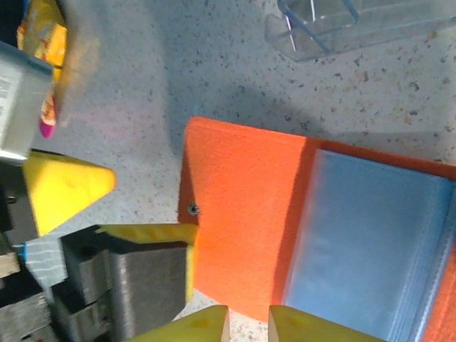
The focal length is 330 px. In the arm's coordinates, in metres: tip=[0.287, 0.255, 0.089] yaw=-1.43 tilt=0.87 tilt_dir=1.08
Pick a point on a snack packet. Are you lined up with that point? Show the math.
Snack packet: at (41, 34)
Going straight down, the gripper lands at: (354, 281)
Error right in the picture ~ -0.368 m
Error up in the picture ~ 0.234 m
Picture right, in the arm's axes = (cos(yaw), sin(yaw)) = (cos(-1.43), sin(-1.43)) = (0.140, -0.990)
Picture up, in the arm's axes = (-sin(yaw), cos(yaw)) = (0.990, 0.140)
Move = error right * picture right + error up * picture up = -0.368 * (0.140, -0.990) + 0.234 * (0.990, 0.140) = (0.180, 0.397) m
New position = tip + move = (0.287, 0.255) + (0.180, 0.397) = (0.467, 0.652) m
Distance to move = sqrt(0.180**2 + 0.397**2) = 0.436 m
Lined up (within 0.02 m)? 0.436 >= 0.02, so no
